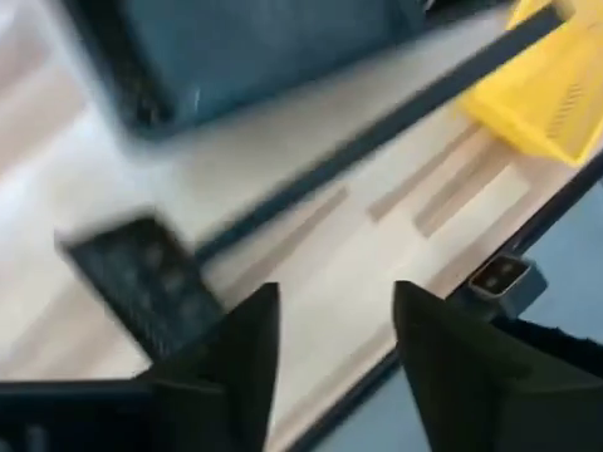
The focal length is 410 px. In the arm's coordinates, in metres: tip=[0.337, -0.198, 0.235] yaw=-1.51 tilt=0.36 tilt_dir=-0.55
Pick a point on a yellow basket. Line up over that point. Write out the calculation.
Yellow basket: pixel (544, 101)
Spot straight below the gripper: (253, 236)
Offset right in the image ≈ 0.268 m
Offset up in the image ≈ 0.123 m
Image right, in the arm's axes = (cos(yaw), sin(yaw)) = (cos(-1.51), sin(-1.51)) = (0.061, -0.998)
Image up, in the arm's axes = (-sin(yaw), cos(yaw)) = (0.998, 0.061)
Move = offset right × image right + offset up × image up = 0.268 × (0.061, -0.998) + 0.123 × (0.998, 0.061) = (0.139, -0.260) m
Goal = tip + move = (0.337, -0.198) + (0.139, -0.260) = (0.476, -0.458) m
Distance to move = √(0.139² + (-0.260)²) = 0.295 m
Lined up before moving (within 0.02 m)? 0.295 ≥ 0.02, so no
